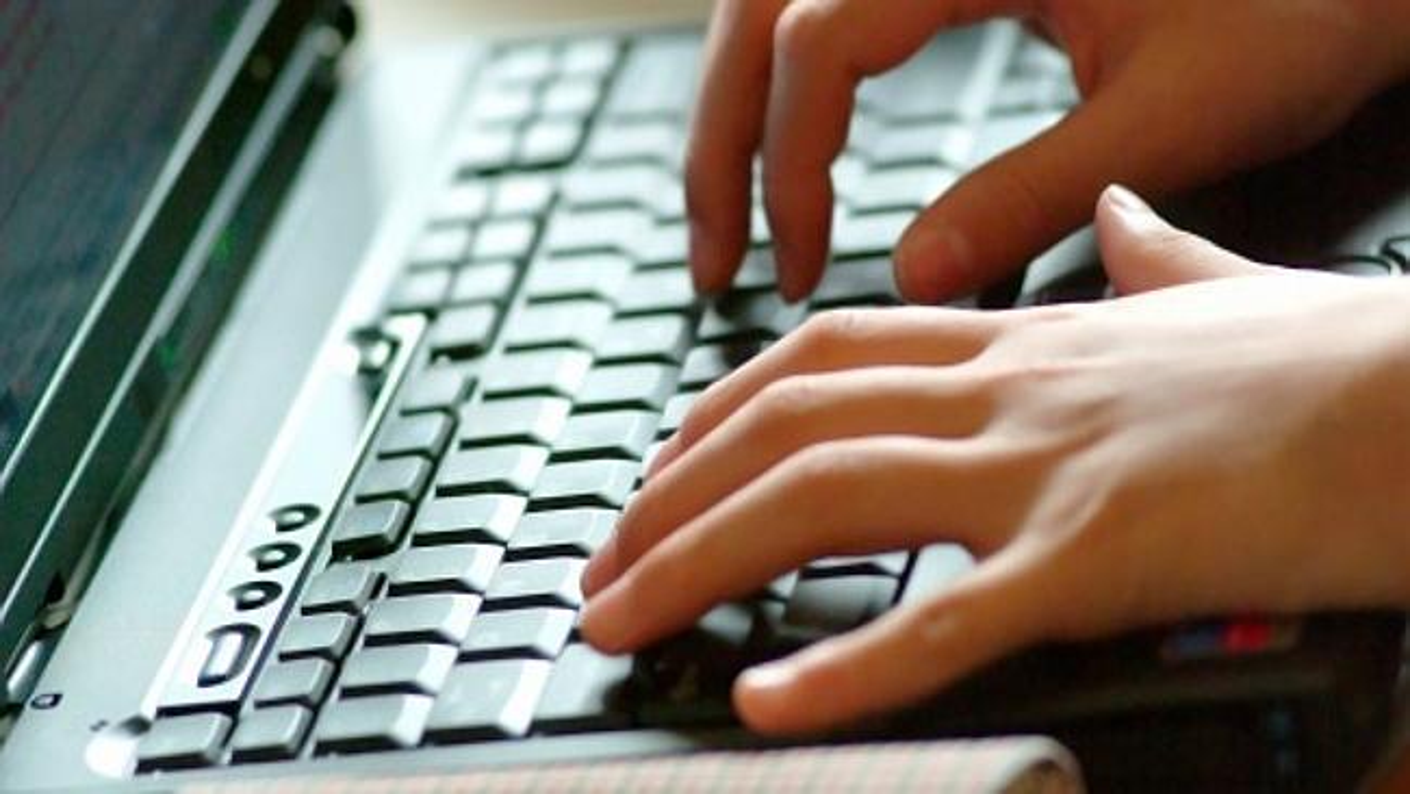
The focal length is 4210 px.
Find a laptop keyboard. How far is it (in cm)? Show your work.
Position in the image: (580, 411)
Opposite edges: (306, 756), (990, 27)
Apparent span = √((990 − 306)² + (756 − 27)²) = 1000 px
Actual span ≈ 22.0 cm
Depth = focal length × actual span / apparent span = 4210 × 22.0 / 1000 = 92.6 cm
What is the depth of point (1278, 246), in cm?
90.8
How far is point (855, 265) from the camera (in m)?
0.969
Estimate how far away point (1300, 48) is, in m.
0.924
